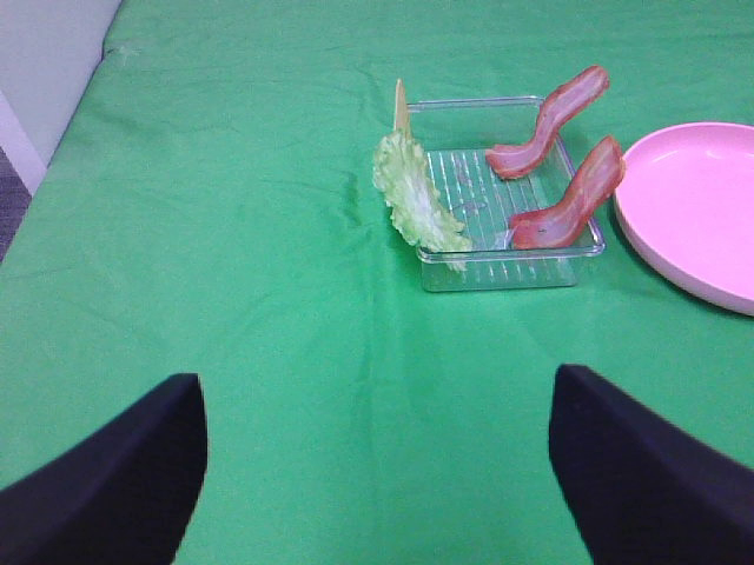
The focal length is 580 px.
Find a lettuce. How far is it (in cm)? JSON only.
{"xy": [415, 204], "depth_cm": 43.0}
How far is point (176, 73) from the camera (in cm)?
66.4
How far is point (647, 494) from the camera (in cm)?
8.4
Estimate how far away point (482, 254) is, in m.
0.41
